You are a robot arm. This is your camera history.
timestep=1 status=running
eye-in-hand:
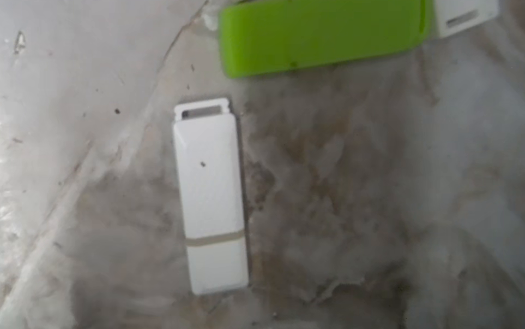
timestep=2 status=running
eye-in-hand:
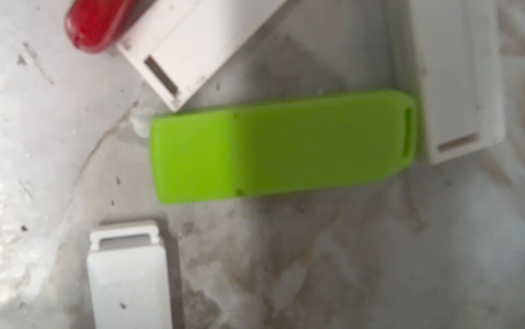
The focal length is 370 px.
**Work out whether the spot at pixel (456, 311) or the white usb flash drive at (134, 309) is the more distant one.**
the spot at pixel (456, 311)

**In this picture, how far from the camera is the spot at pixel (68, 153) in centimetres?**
about 7.4 cm

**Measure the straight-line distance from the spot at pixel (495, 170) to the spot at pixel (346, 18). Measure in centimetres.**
about 5.3 cm

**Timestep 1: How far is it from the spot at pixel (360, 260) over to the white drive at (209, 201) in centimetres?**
about 5.7 cm

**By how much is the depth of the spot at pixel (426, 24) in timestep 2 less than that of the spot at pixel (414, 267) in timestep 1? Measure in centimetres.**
5.9 cm

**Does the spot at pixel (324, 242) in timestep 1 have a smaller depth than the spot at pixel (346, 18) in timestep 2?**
no

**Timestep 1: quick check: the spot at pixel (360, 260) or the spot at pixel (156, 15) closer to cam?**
the spot at pixel (156, 15)

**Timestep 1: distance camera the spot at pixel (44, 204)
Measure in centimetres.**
about 9.8 cm

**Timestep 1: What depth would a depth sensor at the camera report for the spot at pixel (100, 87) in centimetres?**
about 9.6 cm

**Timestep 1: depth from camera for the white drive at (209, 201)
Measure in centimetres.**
about 11.3 cm

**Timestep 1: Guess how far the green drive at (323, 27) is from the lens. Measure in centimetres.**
about 10.7 cm

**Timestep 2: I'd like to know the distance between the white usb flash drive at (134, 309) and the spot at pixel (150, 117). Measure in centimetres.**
about 4.3 cm

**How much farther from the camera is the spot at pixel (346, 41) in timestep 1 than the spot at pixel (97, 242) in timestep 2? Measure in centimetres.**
3.1 cm

